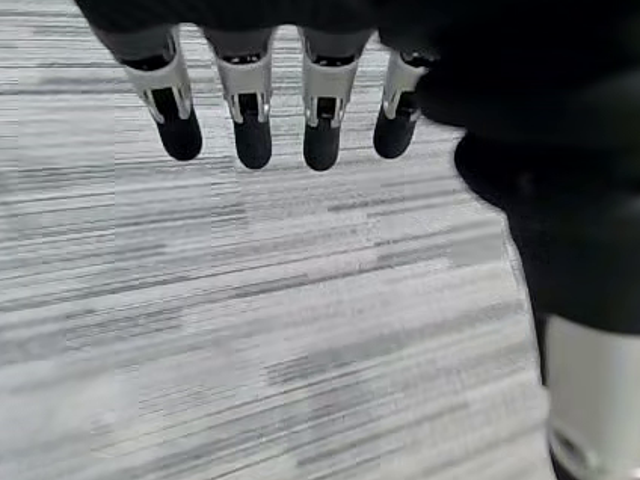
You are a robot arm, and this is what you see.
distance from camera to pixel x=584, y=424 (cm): 9.0
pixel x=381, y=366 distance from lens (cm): 66.3
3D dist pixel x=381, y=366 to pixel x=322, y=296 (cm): 13.0
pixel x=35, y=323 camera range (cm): 54.2
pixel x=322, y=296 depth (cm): 66.0
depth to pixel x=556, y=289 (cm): 7.4
